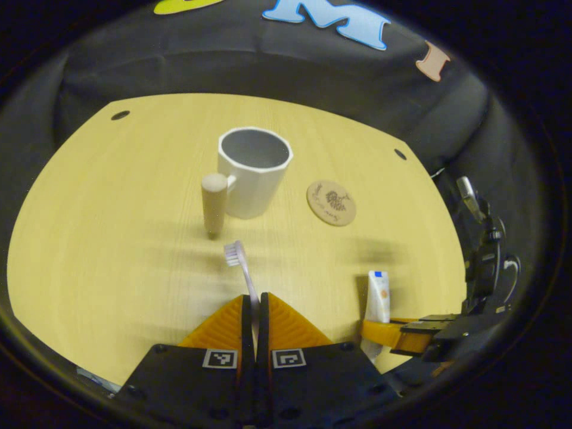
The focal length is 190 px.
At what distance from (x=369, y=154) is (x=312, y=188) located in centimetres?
29.2

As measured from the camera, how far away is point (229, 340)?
2.95 inches

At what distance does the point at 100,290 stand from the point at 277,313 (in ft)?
0.809

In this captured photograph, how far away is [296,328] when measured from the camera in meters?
0.094

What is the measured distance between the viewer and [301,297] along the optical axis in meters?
0.241

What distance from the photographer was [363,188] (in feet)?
1.317

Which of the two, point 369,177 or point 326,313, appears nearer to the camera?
point 326,313

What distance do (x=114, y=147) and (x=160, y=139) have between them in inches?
4.53

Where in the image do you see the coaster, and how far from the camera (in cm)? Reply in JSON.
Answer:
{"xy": [331, 202], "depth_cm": 34.3}

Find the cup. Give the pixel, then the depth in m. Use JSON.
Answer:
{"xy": [254, 173], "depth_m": 0.189}

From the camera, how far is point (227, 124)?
1.274 feet

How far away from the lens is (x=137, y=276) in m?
0.180

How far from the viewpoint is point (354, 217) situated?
346mm

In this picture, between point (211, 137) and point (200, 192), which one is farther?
point (211, 137)

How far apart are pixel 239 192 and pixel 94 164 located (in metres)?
0.341

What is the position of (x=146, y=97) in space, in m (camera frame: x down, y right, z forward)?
(-0.462, -0.435, 0.392)

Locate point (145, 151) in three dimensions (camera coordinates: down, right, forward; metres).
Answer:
(-0.148, -0.269, 0.282)

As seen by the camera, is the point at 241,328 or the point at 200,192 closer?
the point at 241,328

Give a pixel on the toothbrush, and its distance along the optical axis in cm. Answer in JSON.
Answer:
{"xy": [240, 254], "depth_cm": 14.8}

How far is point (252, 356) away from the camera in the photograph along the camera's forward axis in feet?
0.211
